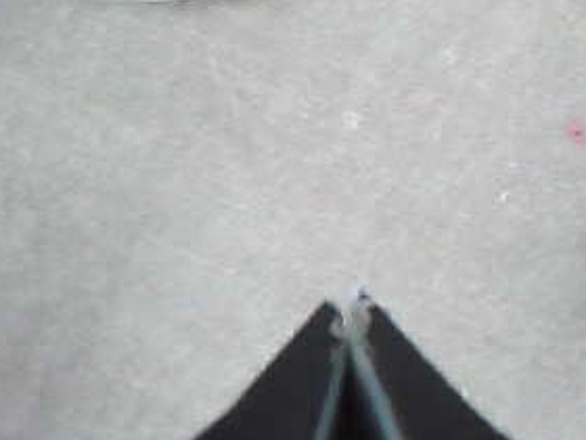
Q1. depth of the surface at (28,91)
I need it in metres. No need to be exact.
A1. Its depth is about 0.41 m.

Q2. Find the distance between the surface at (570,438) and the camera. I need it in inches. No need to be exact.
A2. Roughly 15 in.

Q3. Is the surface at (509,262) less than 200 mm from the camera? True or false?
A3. false

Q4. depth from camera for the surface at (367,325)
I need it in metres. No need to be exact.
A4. That's 0.12 m.

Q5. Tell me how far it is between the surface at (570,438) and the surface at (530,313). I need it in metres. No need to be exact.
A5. ~0.05 m

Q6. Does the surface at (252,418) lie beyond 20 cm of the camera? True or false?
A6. false

